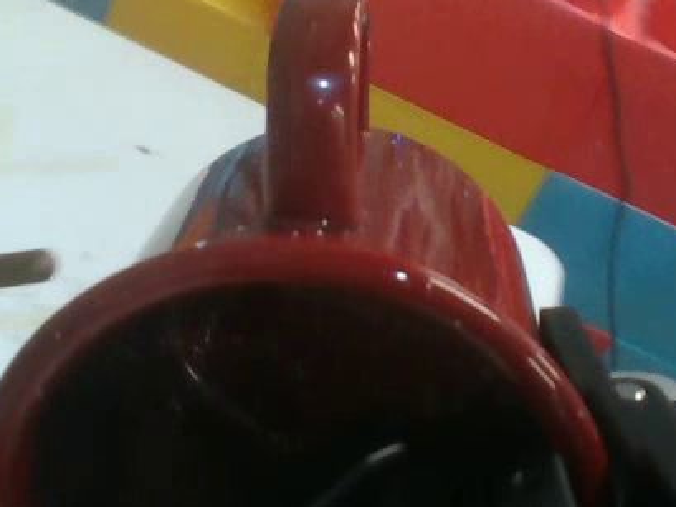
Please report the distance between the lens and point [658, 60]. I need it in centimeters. About 83.5 centimeters.
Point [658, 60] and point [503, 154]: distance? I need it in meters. Somewhere around 0.162 meters.
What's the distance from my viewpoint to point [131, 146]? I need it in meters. Somewhere near 0.585 meters.
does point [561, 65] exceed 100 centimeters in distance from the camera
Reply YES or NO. NO
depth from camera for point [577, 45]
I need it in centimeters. Estimated at 84.2 centimeters.
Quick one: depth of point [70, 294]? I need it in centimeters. Approximately 49.1 centimeters.
